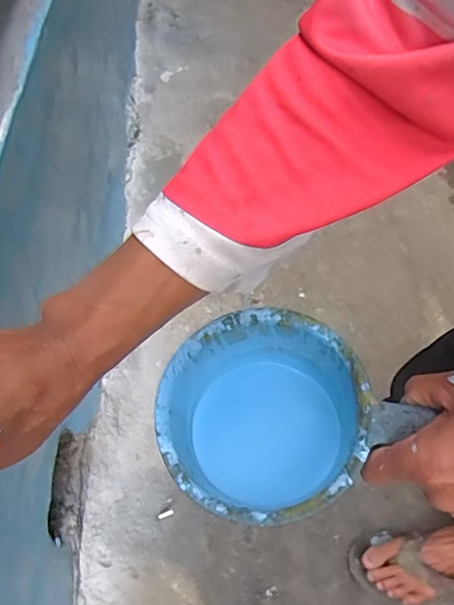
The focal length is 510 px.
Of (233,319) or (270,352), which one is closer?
(233,319)

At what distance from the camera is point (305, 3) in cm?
220.5

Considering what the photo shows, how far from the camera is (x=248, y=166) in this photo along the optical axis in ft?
0.856

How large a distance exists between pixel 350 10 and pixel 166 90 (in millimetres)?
1557

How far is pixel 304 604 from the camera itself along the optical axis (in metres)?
0.812

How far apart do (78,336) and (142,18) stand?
2030mm

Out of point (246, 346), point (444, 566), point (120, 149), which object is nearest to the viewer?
point (246, 346)

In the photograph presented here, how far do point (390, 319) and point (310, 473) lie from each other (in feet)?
2.853

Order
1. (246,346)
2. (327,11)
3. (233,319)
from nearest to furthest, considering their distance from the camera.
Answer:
(327,11), (233,319), (246,346)

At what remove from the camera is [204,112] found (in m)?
1.617

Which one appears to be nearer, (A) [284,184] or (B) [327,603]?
(A) [284,184]

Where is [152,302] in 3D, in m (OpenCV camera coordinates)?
(-0.040, 0.000, 0.269)

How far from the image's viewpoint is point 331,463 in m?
0.382

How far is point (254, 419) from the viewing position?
409 millimetres

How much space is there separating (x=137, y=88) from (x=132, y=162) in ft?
1.252

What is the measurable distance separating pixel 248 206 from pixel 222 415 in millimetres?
203

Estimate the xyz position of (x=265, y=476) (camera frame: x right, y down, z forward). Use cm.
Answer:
(2.9, 13.1, 38.3)

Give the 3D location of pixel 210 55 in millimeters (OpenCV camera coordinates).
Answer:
(-61, -894, 1824)

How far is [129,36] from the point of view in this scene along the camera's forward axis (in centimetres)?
169.7

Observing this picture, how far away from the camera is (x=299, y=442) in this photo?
39.6 cm

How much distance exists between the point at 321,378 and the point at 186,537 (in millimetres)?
581

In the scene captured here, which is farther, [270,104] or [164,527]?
[164,527]

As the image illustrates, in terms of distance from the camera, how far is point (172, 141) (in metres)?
1.518
